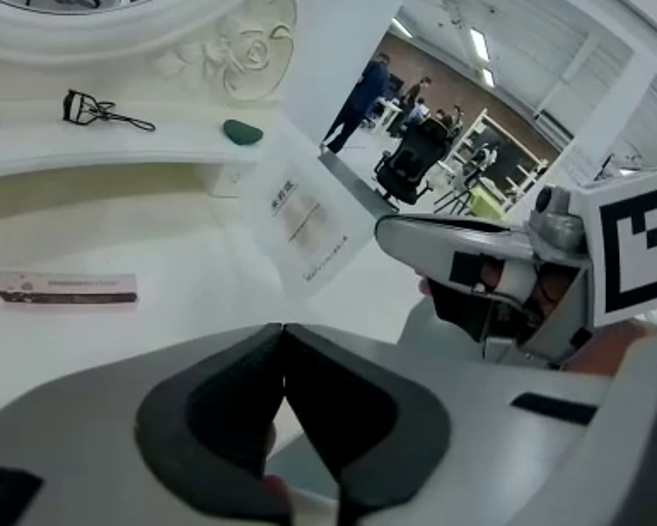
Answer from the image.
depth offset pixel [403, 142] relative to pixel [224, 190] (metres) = 2.41
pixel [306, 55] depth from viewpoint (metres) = 0.39
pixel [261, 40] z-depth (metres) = 0.26
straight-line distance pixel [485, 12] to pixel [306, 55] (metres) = 4.40
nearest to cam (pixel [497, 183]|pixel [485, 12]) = pixel [485, 12]
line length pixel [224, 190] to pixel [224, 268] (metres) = 0.12
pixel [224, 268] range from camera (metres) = 0.29
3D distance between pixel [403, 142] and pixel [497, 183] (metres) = 3.06
